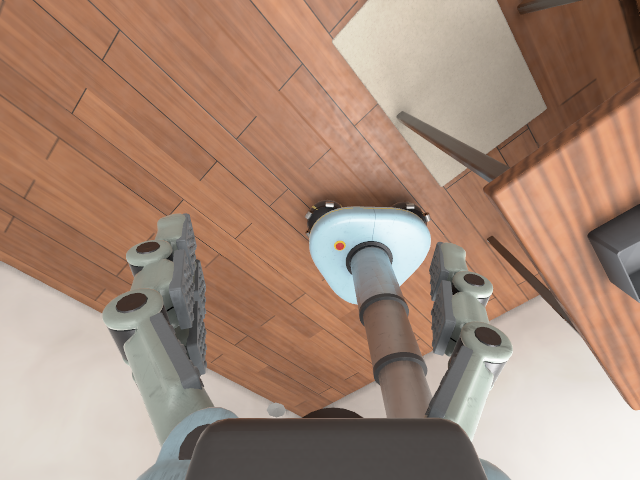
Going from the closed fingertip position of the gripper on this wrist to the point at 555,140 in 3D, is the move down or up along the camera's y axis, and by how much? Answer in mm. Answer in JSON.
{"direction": "up", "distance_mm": 156}

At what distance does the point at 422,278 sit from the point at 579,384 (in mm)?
815

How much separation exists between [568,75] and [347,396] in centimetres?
225.1

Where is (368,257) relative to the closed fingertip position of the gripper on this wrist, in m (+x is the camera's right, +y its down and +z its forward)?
(0.187, 0.059, 0.940)

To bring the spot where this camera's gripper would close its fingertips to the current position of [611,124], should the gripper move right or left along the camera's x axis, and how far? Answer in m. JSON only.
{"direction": "right", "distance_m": 0.402}

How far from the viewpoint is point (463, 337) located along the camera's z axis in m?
0.092

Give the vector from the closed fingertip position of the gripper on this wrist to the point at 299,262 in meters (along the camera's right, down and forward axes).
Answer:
(-0.108, 0.113, 1.371)

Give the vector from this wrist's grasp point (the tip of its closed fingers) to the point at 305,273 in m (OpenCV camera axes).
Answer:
(-0.078, 0.176, 1.410)

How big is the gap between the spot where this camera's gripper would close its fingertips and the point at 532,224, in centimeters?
48.3

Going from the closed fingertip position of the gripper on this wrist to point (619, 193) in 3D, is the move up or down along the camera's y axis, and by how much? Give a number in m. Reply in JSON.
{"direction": "up", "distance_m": 0.080}

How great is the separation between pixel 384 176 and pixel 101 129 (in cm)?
119.1

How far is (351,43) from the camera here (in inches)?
39.41

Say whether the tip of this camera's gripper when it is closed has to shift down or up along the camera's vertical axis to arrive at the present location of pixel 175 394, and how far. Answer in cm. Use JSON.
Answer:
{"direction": "down", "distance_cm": 2.6}

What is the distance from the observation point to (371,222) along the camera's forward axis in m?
1.101

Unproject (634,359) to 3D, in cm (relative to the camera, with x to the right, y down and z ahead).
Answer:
(74.1, 28.1, 67.0)

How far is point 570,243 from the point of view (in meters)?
0.494

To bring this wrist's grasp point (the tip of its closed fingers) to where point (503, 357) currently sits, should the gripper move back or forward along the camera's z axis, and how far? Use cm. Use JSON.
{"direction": "back", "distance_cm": 6.0}

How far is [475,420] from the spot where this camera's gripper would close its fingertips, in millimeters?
92

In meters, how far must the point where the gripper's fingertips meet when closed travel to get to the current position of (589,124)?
0.486

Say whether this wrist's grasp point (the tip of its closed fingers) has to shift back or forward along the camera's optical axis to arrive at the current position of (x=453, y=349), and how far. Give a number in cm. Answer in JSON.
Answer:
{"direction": "back", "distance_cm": 4.3}
